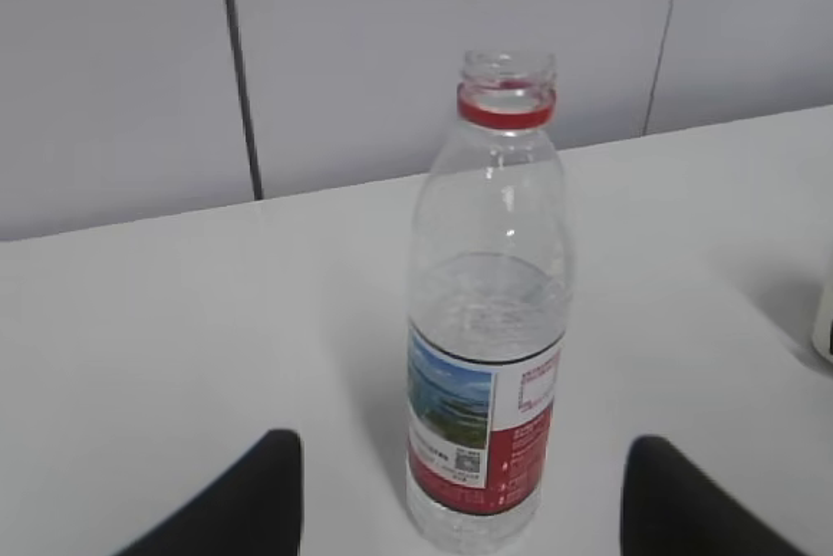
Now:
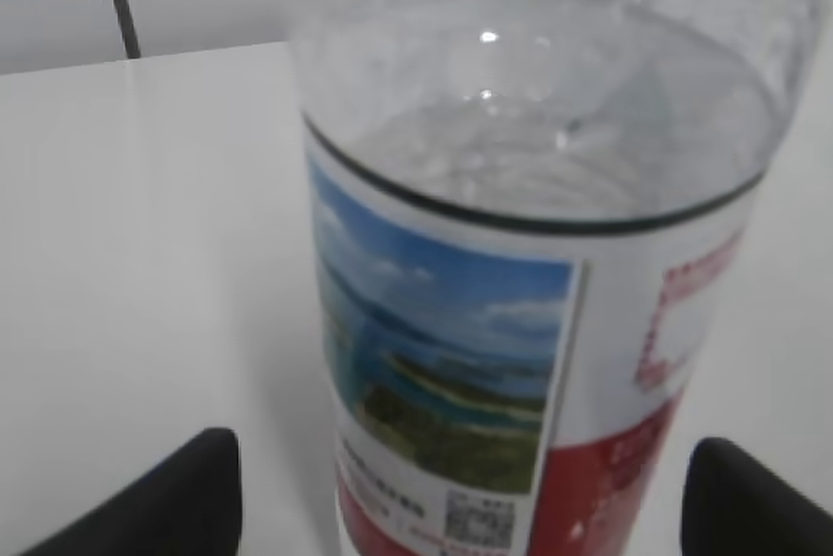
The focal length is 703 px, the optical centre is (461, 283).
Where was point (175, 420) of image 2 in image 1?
[350, 446]
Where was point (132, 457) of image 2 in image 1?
[332, 465]
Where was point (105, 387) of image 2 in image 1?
[314, 430]
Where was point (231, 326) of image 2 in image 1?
[373, 395]
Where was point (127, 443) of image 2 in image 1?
[329, 458]
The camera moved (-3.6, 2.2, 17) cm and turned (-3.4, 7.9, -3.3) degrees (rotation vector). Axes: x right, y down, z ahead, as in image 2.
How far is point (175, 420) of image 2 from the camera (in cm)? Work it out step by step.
Match in image 1: (350, 446)
Lens distortion: small
With the camera's turn undone = (350, 446) rotated by (3.4, -7.9, 3.3) degrees = (241, 398)
Parallax in x = 241 − 175 = 66 px
Pixels from centre = 241 − 461 = -220 px
Depth = (focal length × move right − pixels from centre × move ahead) ÷ parallax = (703 × (-3.6) − (-220) × 17) ÷ 66 = (-2530.8 − (-3740)) ÷ 66 = 1209.2 ÷ 66 = 18.3 cm
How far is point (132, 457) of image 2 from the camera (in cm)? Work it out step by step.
Match in image 1: (332, 465)
Lens distortion: small
With the camera's turn undone = (332, 465) rotated by (3.4, -7.9, 3.3) degrees = (222, 416)
Parallax in x = 222 − 132 = 90 px
Pixels from centre = 222 − 461 = -239 px
Depth = (focal length × move right − pixels from centre × move ahead) ÷ parallax = (703 × (-3.6) − (-239) × 17) ÷ 90 = (-2530.8 − (-4063)) ÷ 90 = 1532.2 ÷ 90 = 17.0 cm
